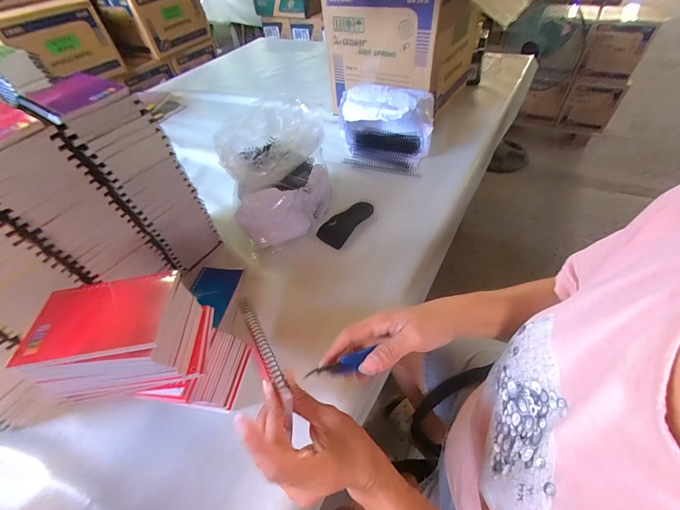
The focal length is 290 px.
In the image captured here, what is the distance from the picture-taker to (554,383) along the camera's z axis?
8.98 inches

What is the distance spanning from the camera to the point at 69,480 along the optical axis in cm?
33.8

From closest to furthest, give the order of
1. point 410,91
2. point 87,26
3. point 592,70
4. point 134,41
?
point 410,91 → point 87,26 → point 134,41 → point 592,70

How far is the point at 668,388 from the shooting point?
0.515 feet

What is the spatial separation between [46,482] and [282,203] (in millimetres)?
452

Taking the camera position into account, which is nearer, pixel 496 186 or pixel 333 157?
pixel 333 157

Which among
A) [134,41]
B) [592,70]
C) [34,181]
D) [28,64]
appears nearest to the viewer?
[34,181]

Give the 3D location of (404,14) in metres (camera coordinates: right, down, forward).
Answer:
(0.125, -0.465, 0.569)

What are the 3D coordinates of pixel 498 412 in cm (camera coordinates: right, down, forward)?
(15.0, 14.9, 27.8)

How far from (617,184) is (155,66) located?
2510 mm

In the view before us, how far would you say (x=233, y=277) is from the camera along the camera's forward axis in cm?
49.6

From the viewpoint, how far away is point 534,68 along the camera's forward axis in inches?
37.89

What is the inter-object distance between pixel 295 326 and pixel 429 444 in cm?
62.5

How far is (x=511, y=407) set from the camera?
0.870 feet

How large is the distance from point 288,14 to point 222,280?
6.208 ft

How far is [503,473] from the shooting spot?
0.769 feet

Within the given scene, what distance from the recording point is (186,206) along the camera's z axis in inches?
18.21

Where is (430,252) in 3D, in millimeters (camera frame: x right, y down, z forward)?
(155, -4, 507)

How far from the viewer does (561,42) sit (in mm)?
1458

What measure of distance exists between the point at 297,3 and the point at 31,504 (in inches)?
81.53

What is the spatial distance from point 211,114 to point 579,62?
6.147 feet

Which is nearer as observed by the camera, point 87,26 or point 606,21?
point 87,26
